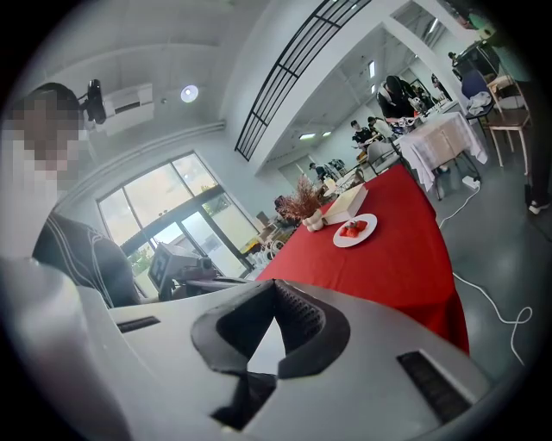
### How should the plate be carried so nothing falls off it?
Keep it level and move slowly.

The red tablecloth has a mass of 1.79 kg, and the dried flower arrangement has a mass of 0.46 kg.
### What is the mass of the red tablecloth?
The red tablecloth has a mass of 1.79 kg.

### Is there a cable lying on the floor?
Yes, a white one.

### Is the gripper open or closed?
It looks open.

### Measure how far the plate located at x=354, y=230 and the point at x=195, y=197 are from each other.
400 cm.

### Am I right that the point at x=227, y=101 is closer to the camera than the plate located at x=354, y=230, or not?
No.

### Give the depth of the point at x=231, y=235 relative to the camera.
356 cm.

